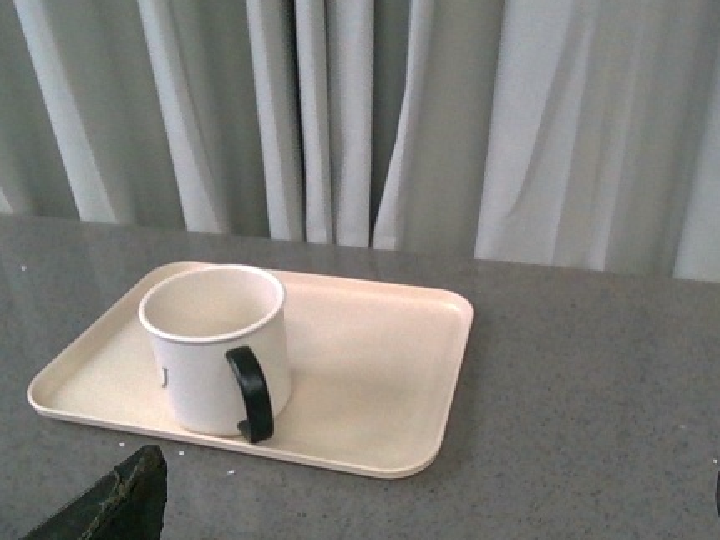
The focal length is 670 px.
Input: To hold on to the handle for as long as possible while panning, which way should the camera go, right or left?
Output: left
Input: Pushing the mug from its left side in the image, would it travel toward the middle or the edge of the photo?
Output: the middle
